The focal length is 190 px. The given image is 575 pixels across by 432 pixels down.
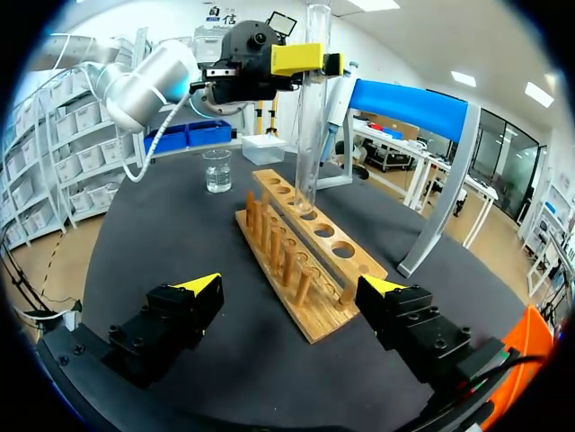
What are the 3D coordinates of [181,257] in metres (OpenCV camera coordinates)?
(-0.159, 0.070, 0.236)

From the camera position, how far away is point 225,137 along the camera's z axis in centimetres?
159.5

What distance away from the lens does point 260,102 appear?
1549mm

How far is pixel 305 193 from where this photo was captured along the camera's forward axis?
186mm

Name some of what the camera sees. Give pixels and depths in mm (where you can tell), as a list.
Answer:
- beaker (216, 172)
- white box (262, 147): 527 mm
- test tube (310, 118): 146 mm
- rack (305, 261): 241 mm

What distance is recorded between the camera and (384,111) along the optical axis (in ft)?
0.862

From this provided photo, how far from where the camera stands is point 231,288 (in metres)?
0.210

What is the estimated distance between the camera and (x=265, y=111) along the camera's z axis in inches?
85.00

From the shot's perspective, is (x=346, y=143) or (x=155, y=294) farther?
(x=346, y=143)

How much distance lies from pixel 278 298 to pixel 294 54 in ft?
0.789

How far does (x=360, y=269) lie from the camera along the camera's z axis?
0.146 meters

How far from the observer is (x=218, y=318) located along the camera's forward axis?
174mm

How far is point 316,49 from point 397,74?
15.517ft

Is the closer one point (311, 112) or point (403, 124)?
point (311, 112)

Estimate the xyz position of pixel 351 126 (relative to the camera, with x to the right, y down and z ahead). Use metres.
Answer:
(0.143, -0.198, 0.405)

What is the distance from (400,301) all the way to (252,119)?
7.794 feet

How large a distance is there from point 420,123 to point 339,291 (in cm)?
26.5

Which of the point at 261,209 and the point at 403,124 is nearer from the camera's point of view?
the point at 261,209
